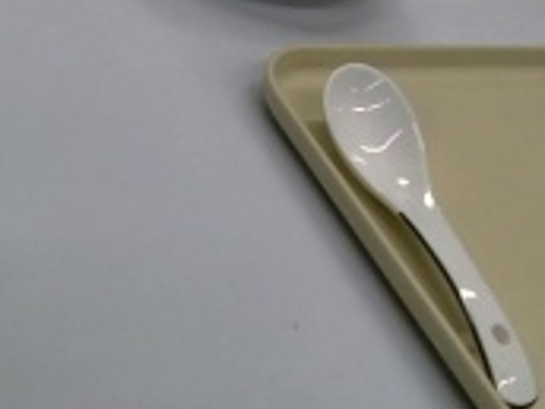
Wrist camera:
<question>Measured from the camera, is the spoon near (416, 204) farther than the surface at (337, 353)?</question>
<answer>Yes.</answer>
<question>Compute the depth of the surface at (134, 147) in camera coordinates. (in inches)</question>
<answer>9.4 inches.</answer>
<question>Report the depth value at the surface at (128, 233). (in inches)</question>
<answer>8.3 inches.</answer>
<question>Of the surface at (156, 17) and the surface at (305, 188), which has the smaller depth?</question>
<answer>The surface at (305, 188).</answer>
